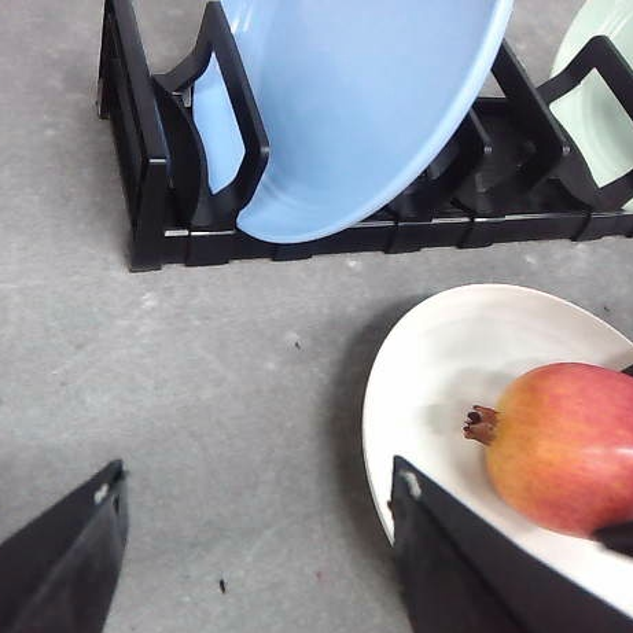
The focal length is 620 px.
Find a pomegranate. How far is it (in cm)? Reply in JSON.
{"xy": [585, 446], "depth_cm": 25.4}
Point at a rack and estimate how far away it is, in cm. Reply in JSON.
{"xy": [159, 206], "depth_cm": 28.8}
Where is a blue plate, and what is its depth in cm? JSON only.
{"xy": [352, 110], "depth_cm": 30.8}
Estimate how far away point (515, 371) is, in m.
0.353
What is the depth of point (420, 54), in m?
0.263
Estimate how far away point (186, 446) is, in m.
0.287
